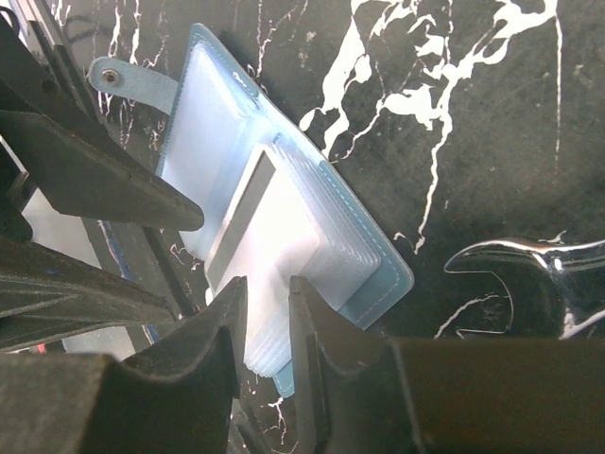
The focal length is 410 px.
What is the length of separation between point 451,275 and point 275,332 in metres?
0.08

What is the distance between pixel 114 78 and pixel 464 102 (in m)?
0.19

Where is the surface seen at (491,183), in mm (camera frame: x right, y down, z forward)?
(52, -12, 118)

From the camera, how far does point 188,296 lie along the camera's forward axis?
11.10 inches

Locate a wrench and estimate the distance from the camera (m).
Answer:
[571, 274], 0.106 m

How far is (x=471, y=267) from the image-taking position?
0.412 ft

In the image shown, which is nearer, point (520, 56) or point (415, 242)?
point (520, 56)

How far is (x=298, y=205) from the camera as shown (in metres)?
0.15

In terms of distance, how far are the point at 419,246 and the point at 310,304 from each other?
48 mm

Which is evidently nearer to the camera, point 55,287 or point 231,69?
point 55,287

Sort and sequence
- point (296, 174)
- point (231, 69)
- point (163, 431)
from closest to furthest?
point (163, 431) → point (296, 174) → point (231, 69)

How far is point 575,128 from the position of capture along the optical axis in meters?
0.10

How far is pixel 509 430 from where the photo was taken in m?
0.03

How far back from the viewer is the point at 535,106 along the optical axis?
0.350 ft

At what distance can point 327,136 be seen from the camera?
0.16 metres

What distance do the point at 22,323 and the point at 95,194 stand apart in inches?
2.34

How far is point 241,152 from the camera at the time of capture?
176 mm

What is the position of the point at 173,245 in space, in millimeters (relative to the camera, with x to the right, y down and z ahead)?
(-89, 13, 278)
